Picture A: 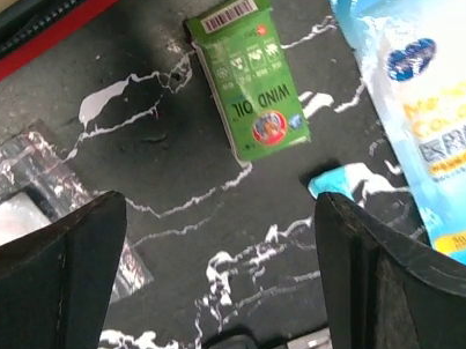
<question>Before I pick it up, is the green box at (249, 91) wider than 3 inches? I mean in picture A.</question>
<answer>no</answer>
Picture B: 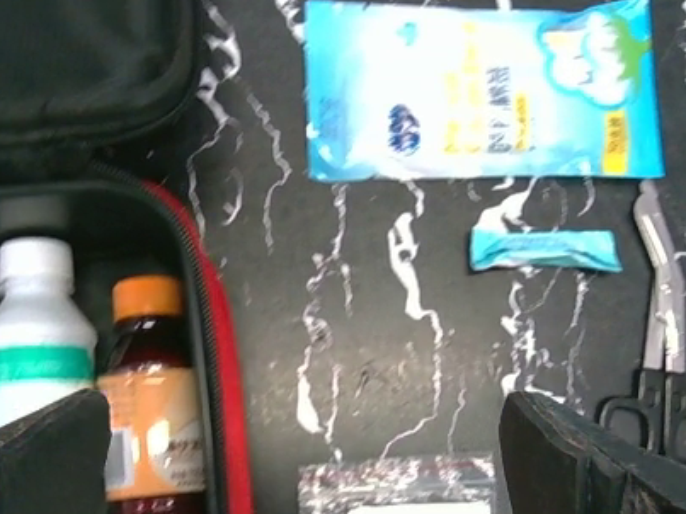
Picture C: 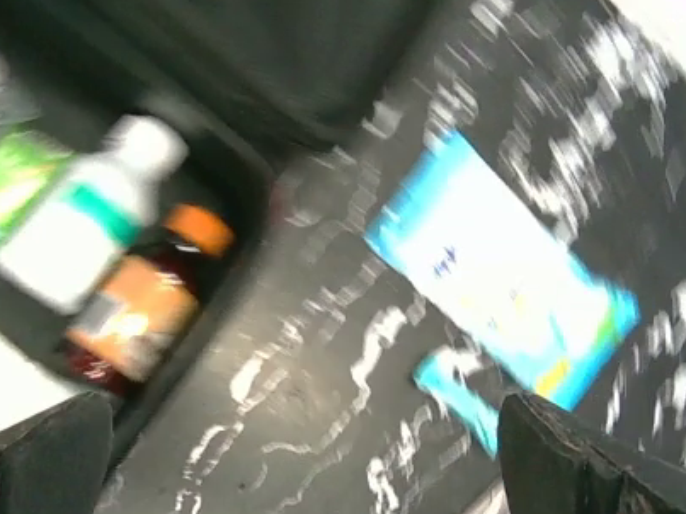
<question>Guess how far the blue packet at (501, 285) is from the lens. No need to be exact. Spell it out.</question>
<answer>seventeen inches</answer>
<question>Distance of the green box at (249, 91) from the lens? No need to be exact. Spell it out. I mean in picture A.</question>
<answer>seven inches</answer>
